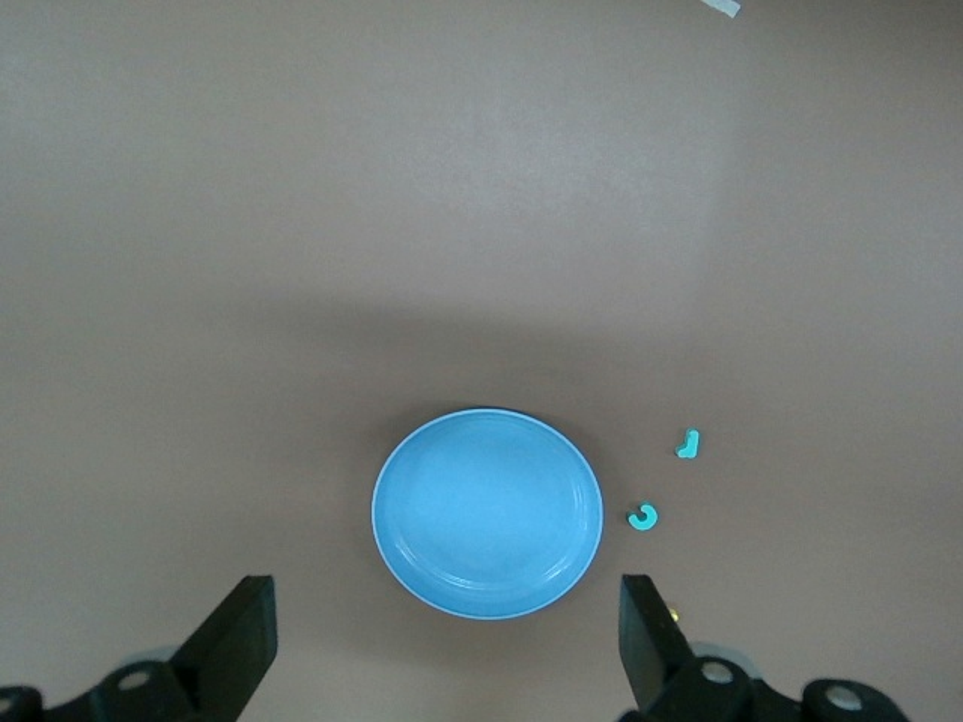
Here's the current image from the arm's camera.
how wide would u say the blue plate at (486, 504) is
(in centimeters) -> 19.7
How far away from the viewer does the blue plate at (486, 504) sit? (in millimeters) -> 517
